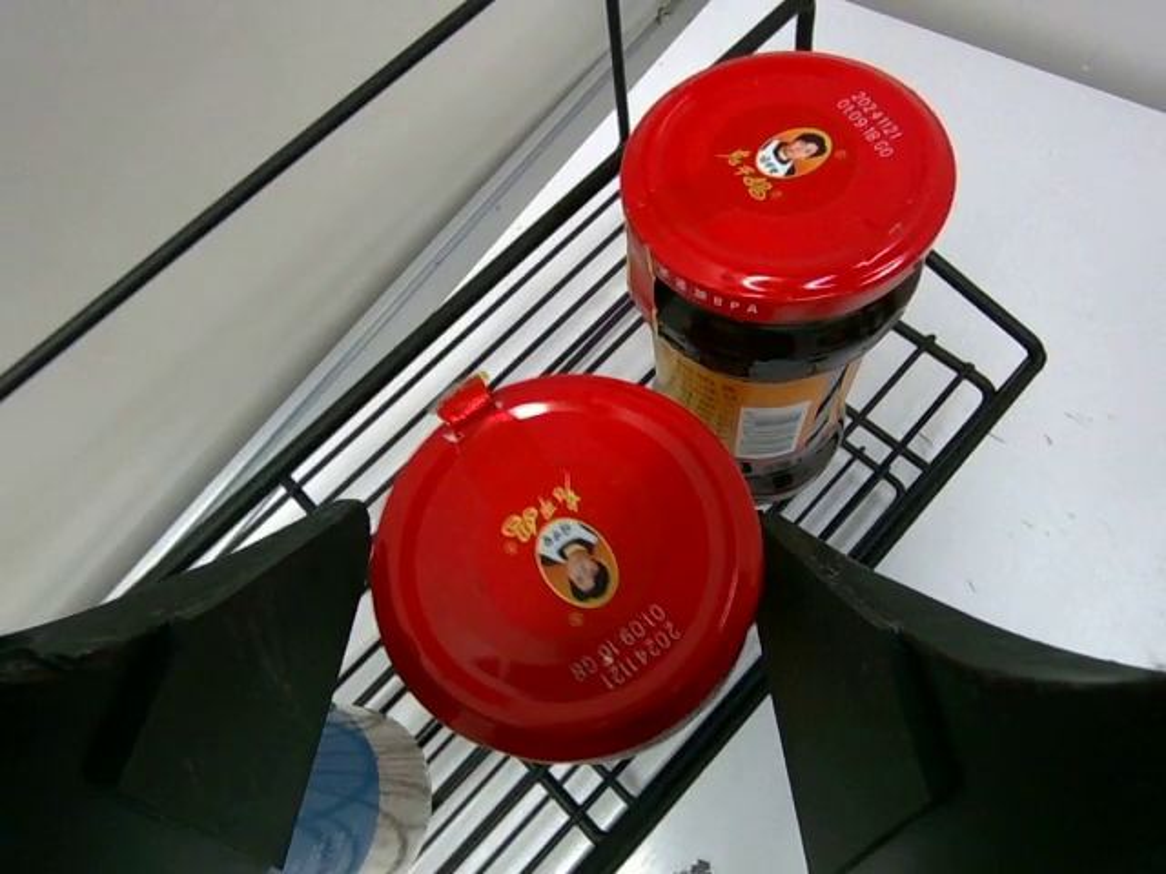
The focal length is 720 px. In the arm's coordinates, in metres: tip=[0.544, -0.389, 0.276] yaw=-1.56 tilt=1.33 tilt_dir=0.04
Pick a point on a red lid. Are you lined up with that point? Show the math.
Red lid: pixel (569, 547)
Spot straight below the gripper: (554, 523)
Gap right in the image: about 0.006 m
Gap up in the image: about -0.012 m
Image right, in the arm's axes = (cos(yaw), sin(yaw)) = (cos(-1.56), sin(-1.56)) = (0.011, -1.000)
Image up, in the arm's axes = (-sin(yaw), cos(yaw)) = (1.000, 0.011)
Move = gap right * image right + gap up * image up = 0.006 * (0.011, -1.000) + (-0.012) * (1.000, 0.011) = (-0.012, -0.006) m
Target = tip + move = (0.544, -0.389) + (-0.012, -0.006) = (0.532, -0.395) m
Distance to move = sqrt((-0.012)^2 + (-0.006)^2) = 0.013 m
Lined up (within 0.02 m)? 0.013 < 0.02, so yes
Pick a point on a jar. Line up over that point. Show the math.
Jar: pixel (787, 181)
Spot straight below the gripper: (554, 523)
Gap right in the image: about 0.050 m
Gap up in the image: about 0.059 m
Image right, in the arm's axes = (cos(yaw), sin(yaw)) = (cos(-1.56), sin(-1.56)) = (0.011, -1.000)
Image up, in the arm's axes = (-sin(yaw), cos(yaw)) = (1.000, 0.011)
Move = gap right * image right + gap up * image up = 0.050 * (0.011, -1.000) + 0.059 * (1.000, 0.011) = (0.060, -0.049) m
Target = tip + move = (0.544, -0.389) + (0.060, -0.049) = (0.604, -0.438) m
Distance to move = sqrt(0.060^2 + (-0.049)^2) = 0.077 m
Lined up before moving (within 0.02 m)? 0.077 >= 0.02, so no
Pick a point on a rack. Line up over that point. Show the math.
Rack: pixel (549, 308)
Spot straight below the gripper: (554, 523)
Gap right in the image: about -0.049 m
Gap up in the image: about 0.229 m
Image right, in the arm's axes = (cos(yaw), sin(yaw)) = (cos(-1.56), sin(-1.56)) = (0.011, -1.000)
Image up, in the arm's axes = (-sin(yaw), cos(yaw)) = (1.000, 0.011)
Move = gap right * image right + gap up * image up = -0.049 * (0.011, -1.000) + 0.229 * (1.000, 0.011) = (0.228, 0.052) m
Target = tip + move = (0.544, -0.389) + (0.228, 0.052) = (0.772, -0.337) m
Distance to move = sqrt(0.228^2 + 0.052^2) = 0.234 m
Lined up before moving (within 0.02 m)? 0.234 >= 0.02, so no
